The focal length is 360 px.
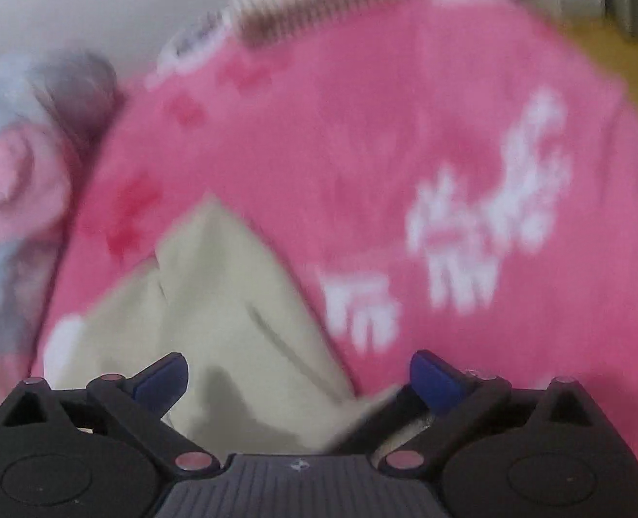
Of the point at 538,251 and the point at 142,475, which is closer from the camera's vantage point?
the point at 142,475

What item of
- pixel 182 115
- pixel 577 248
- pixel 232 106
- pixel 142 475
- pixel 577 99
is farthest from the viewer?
pixel 182 115

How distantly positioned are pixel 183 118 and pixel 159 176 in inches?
3.74

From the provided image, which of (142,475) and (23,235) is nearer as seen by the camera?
(142,475)

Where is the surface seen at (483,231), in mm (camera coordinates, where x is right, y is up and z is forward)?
(79, 13, 162)

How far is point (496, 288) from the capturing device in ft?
0.484

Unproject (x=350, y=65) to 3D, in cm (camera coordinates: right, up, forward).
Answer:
(2.9, 16.7, 28.0)

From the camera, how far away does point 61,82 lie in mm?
399

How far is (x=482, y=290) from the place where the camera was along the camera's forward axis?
0.150m

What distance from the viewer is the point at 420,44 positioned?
252 millimetres

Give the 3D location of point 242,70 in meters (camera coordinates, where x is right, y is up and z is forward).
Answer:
(-0.088, 0.223, 0.379)

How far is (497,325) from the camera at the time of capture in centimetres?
14.0

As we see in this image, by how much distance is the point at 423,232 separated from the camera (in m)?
0.176

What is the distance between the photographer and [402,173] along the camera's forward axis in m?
0.199

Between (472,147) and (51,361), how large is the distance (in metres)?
0.415

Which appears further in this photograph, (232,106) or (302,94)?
(232,106)

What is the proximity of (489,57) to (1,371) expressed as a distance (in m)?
0.552

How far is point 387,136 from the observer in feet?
0.718

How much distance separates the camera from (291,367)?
6.41 inches

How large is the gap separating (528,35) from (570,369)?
25.1 cm

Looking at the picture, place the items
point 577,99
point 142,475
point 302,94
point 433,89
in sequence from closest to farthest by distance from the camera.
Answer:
point 142,475
point 577,99
point 433,89
point 302,94

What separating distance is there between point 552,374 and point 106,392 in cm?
15.7

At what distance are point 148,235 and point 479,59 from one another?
0.310m
